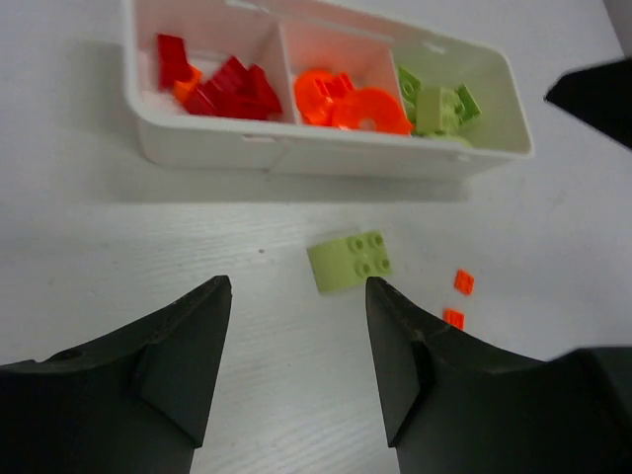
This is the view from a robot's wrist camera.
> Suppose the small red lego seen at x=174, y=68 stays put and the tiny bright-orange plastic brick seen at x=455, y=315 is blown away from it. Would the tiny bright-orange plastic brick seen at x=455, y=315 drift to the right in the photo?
yes
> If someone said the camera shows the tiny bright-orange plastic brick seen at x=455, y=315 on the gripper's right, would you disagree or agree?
agree
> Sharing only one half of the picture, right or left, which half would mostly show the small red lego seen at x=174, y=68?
left
